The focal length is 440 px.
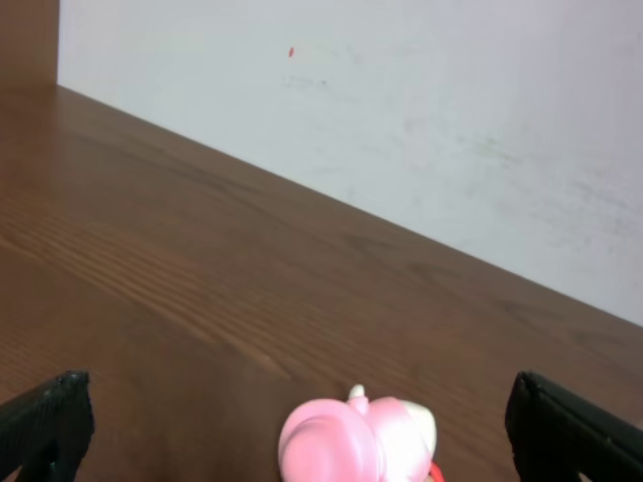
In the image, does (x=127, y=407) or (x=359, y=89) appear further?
(x=359, y=89)

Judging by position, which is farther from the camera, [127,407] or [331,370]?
[331,370]

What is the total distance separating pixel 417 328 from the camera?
440mm

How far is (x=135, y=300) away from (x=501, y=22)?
493mm

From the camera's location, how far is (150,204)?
0.471 m

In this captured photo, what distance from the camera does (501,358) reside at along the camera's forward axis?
1.466 ft

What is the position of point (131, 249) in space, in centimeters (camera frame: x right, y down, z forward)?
(-17.6, 0.8, 39.3)

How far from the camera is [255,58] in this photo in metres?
0.587

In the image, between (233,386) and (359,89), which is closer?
(233,386)

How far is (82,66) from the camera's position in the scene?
65.2 cm

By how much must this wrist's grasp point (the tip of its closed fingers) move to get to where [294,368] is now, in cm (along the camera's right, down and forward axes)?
(-1.5, 6.7, 24.6)

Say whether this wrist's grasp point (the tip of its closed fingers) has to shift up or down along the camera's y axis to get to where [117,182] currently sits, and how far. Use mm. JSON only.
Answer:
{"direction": "up", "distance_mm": 101}

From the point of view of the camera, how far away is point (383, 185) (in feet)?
2.030

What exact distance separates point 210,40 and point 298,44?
12.6 centimetres

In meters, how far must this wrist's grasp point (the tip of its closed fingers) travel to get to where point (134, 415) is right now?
0.213

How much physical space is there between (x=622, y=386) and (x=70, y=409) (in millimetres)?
551

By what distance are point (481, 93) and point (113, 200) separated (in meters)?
0.448

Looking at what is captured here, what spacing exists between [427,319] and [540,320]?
17.2 cm

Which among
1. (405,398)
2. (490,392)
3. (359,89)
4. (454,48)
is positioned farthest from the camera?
(359,89)

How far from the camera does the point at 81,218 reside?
0.406 meters

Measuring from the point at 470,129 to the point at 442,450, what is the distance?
1.287 feet

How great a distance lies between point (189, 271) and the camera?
15.65 inches

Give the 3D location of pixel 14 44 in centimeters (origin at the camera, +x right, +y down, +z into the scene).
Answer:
(-43.0, -27.5, 57.6)

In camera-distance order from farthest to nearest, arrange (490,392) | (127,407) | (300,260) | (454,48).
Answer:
1. (454,48)
2. (300,260)
3. (490,392)
4. (127,407)

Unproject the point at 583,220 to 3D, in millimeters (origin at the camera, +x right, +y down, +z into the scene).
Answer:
(335, -27, 577)

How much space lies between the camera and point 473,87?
542 mm

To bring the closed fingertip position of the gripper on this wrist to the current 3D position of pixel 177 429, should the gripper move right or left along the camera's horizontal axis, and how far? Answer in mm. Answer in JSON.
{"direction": "left", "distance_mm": 83}
